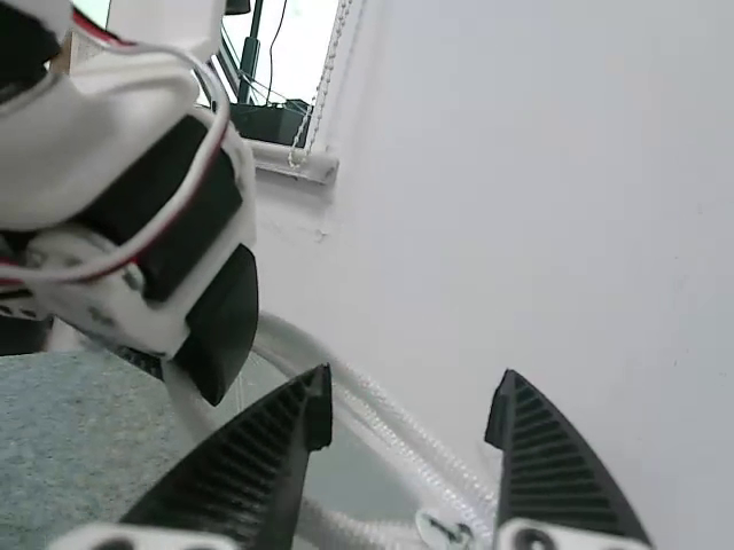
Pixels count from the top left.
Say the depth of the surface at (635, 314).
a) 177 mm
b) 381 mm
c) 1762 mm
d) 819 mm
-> b) 381 mm
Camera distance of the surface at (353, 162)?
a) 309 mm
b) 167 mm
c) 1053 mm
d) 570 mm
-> d) 570 mm
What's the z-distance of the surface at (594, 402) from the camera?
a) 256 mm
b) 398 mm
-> b) 398 mm
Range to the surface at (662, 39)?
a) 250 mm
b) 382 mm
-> b) 382 mm
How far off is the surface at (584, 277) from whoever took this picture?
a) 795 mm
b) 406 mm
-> b) 406 mm
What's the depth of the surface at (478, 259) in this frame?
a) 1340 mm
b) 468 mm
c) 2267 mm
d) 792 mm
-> b) 468 mm
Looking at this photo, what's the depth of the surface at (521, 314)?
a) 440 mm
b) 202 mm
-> a) 440 mm
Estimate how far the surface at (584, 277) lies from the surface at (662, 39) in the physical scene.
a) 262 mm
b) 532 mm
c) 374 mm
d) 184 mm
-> d) 184 mm
